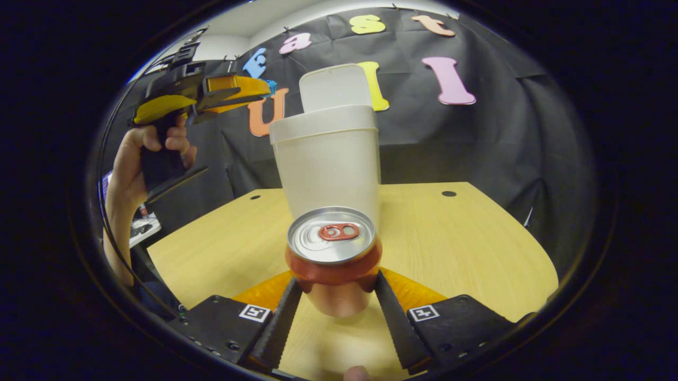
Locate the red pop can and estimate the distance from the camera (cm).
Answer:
(334, 262), 8.3 cm

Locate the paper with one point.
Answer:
[272,84]

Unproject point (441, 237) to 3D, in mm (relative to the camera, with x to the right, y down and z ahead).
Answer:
(206, 99, 294)

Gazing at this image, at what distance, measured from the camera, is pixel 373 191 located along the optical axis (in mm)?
291

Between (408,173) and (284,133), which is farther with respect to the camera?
(408,173)

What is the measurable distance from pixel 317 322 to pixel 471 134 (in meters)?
0.785

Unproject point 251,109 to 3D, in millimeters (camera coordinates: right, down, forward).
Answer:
(-556, -605, 809)

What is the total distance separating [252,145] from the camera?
863 millimetres

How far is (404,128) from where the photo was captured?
23.02 inches

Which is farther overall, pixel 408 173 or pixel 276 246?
pixel 408 173

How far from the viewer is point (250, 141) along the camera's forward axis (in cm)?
86.1

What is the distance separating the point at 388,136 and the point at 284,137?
47.5cm

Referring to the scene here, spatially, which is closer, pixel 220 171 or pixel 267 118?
pixel 267 118

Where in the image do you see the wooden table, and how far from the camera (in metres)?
[477, 249], 0.224 metres

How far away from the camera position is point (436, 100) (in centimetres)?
48.0

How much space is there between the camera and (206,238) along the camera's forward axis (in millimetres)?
401

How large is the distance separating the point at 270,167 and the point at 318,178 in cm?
69.4

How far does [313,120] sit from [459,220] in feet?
1.318

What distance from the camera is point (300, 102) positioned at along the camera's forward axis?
0.708 m

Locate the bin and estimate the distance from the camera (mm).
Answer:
(325, 159), 277 mm

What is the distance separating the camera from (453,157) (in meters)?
0.557
